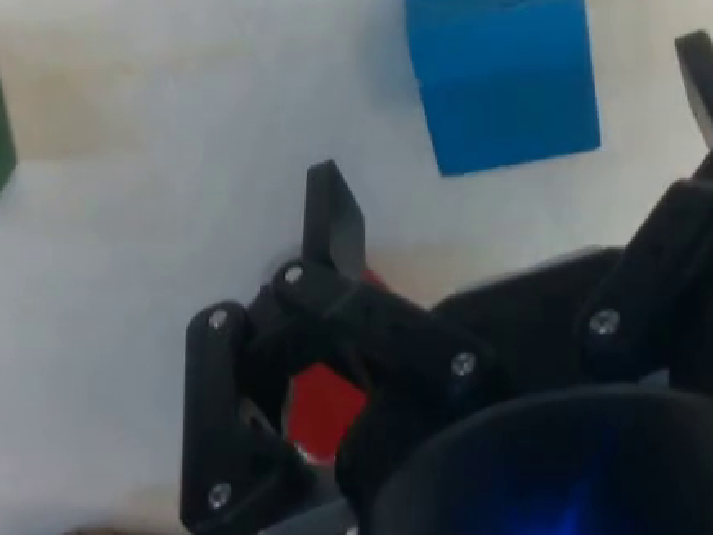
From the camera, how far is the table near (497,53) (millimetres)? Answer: ~267 mm
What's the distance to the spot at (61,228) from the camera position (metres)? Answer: ~0.373 m
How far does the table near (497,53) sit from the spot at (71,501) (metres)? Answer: ~0.313 m
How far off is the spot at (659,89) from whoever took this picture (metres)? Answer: ~0.330 m
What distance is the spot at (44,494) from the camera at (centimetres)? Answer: ~46.7 cm
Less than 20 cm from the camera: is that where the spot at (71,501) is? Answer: No
